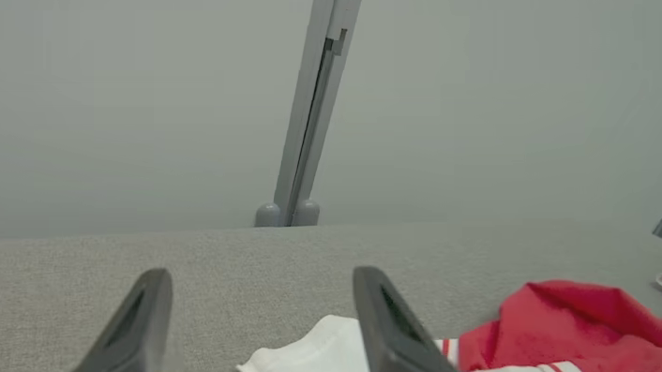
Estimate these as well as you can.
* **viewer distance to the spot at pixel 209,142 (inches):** 25.3
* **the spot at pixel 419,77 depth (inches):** 29.5
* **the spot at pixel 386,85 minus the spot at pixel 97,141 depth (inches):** 6.4
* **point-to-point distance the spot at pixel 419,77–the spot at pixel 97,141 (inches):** 18.9
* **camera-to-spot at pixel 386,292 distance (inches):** 3.7
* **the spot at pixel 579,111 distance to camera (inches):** 36.4
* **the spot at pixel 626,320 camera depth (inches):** 12.6
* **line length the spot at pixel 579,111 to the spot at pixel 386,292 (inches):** 37.6
